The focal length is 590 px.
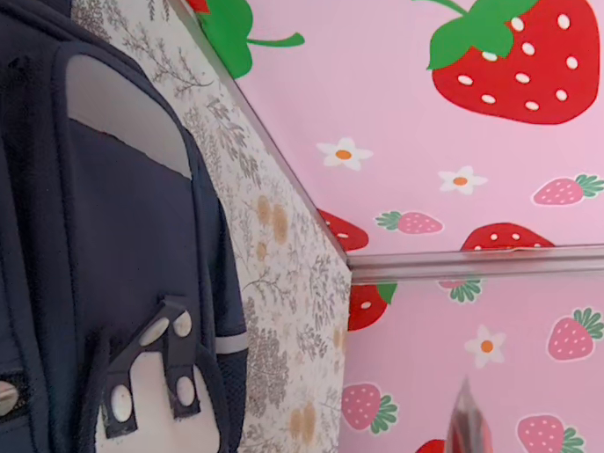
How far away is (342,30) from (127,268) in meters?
0.329

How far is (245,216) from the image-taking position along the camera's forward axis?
0.582 m

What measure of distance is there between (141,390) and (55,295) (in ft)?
0.204

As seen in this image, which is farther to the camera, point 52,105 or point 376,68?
point 376,68

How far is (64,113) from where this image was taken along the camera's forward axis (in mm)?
269

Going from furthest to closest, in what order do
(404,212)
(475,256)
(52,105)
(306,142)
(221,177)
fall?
(475,256)
(404,212)
(306,142)
(221,177)
(52,105)

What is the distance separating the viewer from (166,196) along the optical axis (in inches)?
13.35

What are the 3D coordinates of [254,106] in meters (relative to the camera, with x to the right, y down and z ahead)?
(-0.040, -0.113, 0.655)

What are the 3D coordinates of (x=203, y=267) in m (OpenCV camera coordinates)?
(-0.051, 0.023, 0.367)

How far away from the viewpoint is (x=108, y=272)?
28.4 cm

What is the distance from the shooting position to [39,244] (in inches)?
9.94

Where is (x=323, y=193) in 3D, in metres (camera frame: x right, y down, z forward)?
(0.034, -0.037, 0.788)

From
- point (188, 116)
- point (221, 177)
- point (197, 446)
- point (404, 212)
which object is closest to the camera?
point (197, 446)

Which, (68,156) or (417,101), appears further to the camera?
(417,101)

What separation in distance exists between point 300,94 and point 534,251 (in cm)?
43.2

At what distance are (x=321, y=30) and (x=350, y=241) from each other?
0.393 meters

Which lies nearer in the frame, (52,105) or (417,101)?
(52,105)

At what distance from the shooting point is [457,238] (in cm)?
85.0

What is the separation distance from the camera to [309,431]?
695 millimetres

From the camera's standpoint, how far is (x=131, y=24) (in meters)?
0.452

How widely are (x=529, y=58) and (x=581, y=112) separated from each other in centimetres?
9.7

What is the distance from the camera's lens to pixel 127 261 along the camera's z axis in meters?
0.297

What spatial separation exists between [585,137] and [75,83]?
0.520 metres
